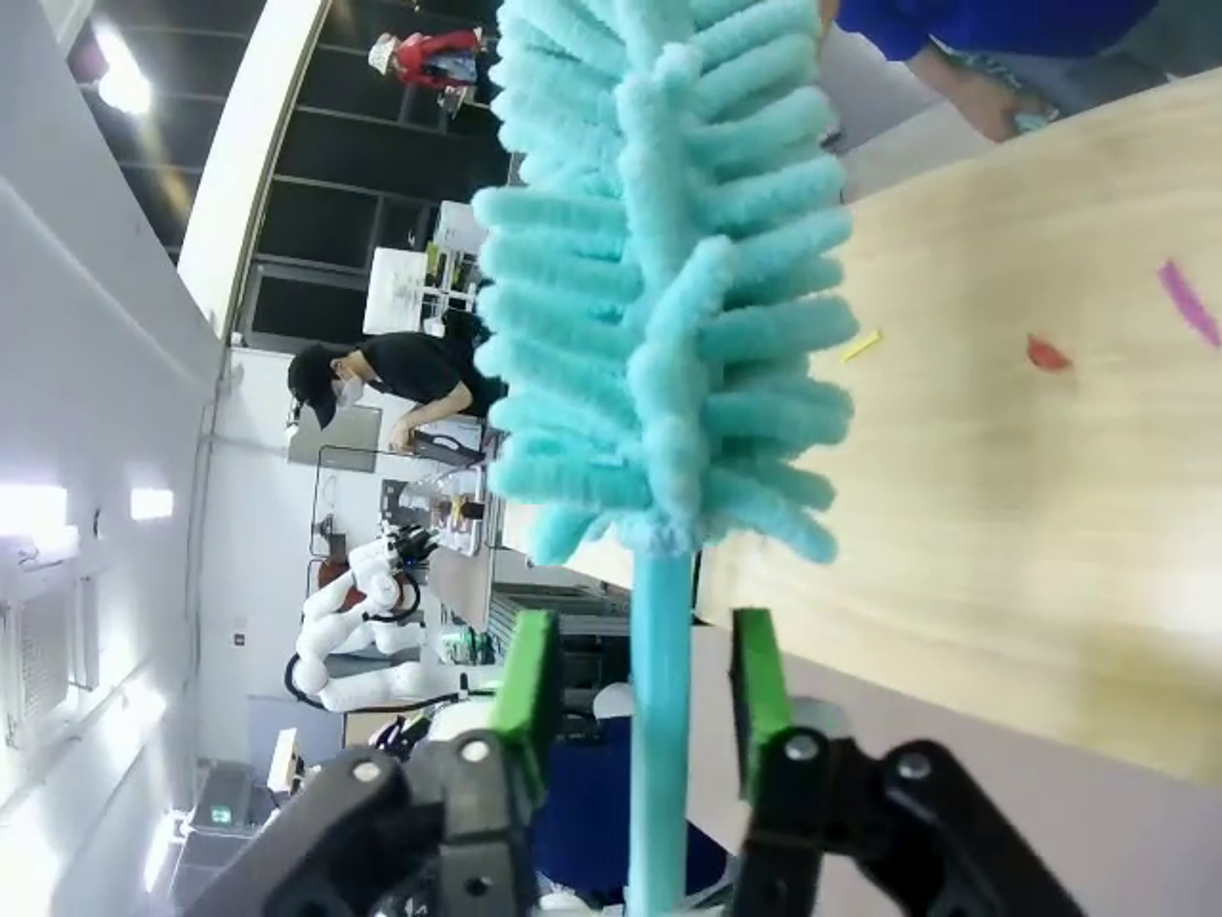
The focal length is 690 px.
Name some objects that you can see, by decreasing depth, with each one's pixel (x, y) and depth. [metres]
1. red paper scrap: [1041, 352], 0.184 m
2. purple paper strip: [1171, 276], 0.140 m

